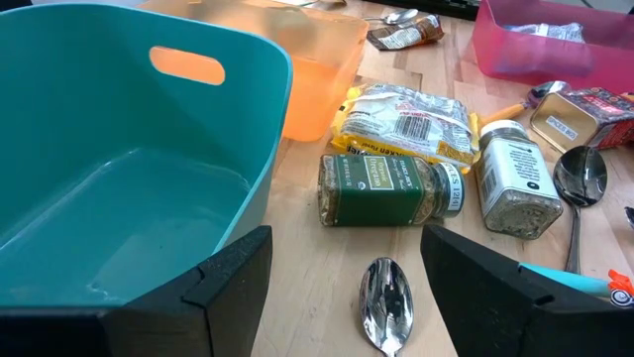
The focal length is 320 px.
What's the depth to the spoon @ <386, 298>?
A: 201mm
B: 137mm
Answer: A
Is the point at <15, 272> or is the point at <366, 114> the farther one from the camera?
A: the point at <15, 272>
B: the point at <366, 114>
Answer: B
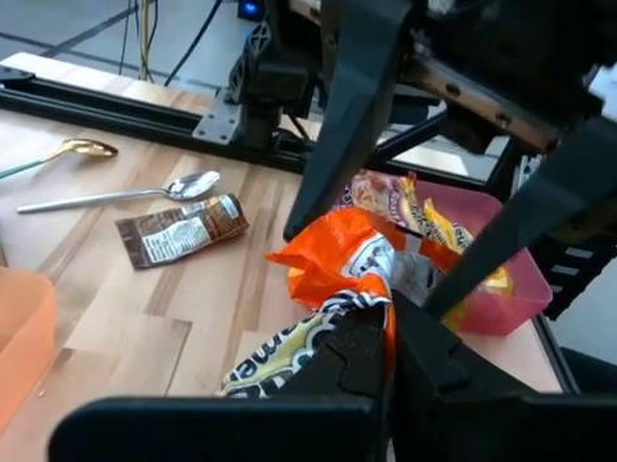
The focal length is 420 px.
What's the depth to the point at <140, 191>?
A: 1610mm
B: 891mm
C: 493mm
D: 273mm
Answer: C
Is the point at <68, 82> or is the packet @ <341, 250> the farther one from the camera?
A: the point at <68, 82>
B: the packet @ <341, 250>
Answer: A
